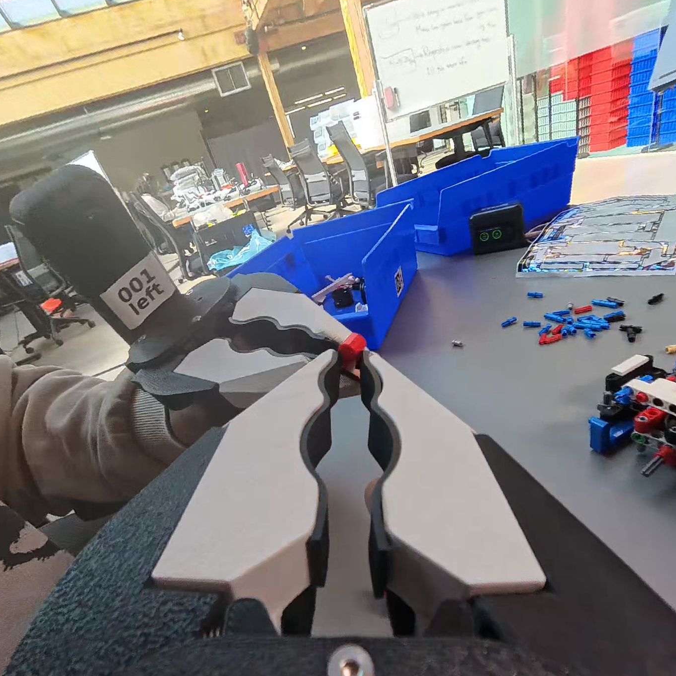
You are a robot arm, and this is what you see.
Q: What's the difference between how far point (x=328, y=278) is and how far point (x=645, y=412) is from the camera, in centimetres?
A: Something like 48.9 cm.
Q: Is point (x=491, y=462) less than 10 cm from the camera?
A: Yes
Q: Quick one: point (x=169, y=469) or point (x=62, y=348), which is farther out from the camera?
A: It's point (x=62, y=348).
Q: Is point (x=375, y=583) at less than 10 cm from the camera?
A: No
